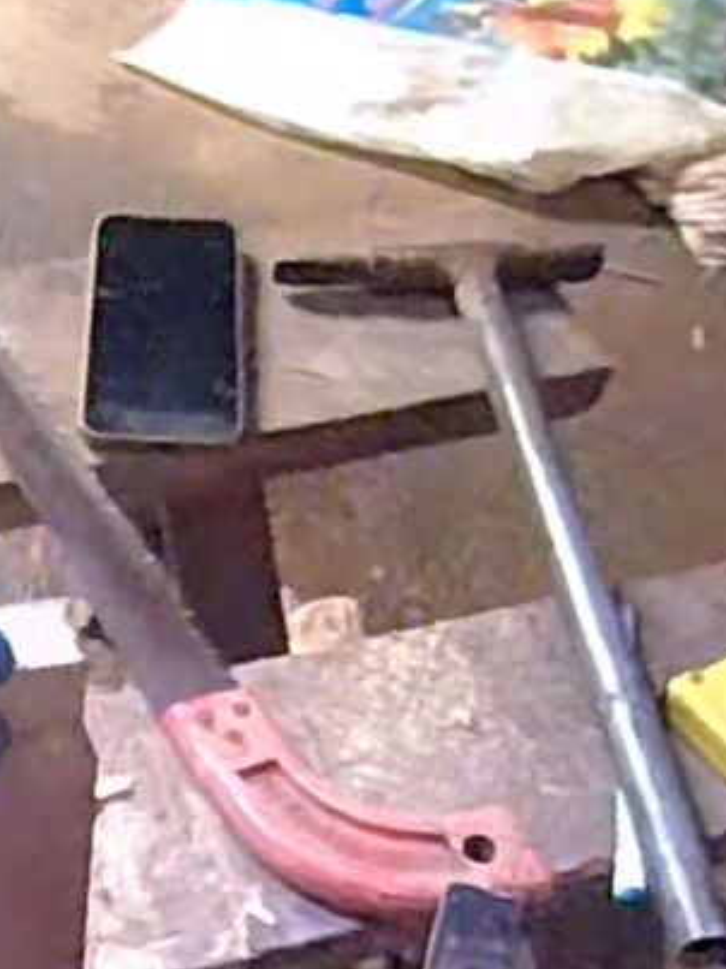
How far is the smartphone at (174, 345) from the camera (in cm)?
75.9
